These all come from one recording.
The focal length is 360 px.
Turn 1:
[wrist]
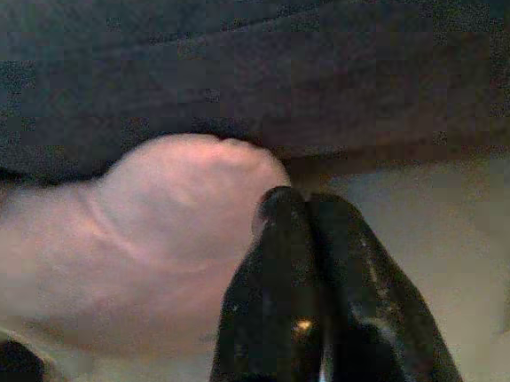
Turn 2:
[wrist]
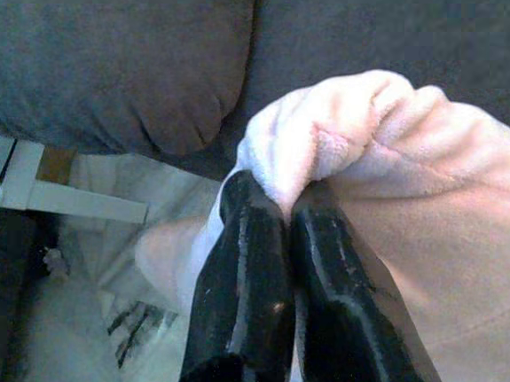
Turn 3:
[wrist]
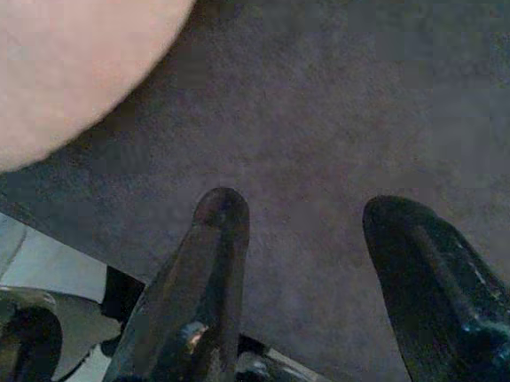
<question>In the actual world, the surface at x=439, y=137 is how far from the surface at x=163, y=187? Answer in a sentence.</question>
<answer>I'd say 181 mm.</answer>
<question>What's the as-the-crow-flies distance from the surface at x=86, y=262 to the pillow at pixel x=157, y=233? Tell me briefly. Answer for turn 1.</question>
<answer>About 77 mm, straight-line.</answer>
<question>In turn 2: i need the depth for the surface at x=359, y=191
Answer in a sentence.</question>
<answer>It's 97 mm away.</answer>
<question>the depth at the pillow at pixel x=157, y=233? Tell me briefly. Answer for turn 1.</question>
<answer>About 271 mm.</answer>
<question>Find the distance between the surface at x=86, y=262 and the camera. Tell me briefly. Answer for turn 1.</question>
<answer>Approximately 299 mm.</answer>
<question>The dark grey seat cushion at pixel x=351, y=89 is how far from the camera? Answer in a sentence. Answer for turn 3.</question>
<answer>The depth is 219 mm.</answer>
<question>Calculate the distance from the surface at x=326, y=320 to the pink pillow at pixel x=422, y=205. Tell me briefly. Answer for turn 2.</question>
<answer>Approximately 53 mm.</answer>
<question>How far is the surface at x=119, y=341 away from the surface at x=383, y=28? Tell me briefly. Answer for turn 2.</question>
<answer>About 963 mm.</answer>
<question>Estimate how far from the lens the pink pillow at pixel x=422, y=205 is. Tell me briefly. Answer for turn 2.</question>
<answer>Close to 97 mm.</answer>
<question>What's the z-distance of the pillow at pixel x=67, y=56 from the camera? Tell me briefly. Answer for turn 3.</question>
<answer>Looks like 164 mm.</answer>
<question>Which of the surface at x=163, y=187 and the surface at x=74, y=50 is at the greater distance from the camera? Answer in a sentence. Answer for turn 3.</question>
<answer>The more distant is the surface at x=163, y=187.</answer>
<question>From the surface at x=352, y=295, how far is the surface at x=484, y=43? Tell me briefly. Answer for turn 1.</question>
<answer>About 211 mm apart.</answer>
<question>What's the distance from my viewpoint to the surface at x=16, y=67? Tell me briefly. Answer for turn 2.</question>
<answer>255 mm from the camera.</answer>
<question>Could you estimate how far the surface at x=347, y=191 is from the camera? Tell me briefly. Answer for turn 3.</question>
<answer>Roughly 226 mm.</answer>
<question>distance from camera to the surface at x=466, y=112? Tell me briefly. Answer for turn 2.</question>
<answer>Estimated at 100 mm.</answer>
